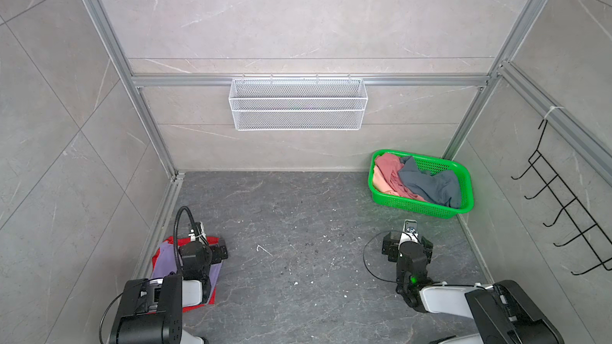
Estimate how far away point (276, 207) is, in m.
1.104
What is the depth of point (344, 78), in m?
0.912
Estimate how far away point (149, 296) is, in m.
0.515
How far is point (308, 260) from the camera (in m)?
0.961
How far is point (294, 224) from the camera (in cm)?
105.6
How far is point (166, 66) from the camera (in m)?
0.909
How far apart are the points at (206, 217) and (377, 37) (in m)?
0.842
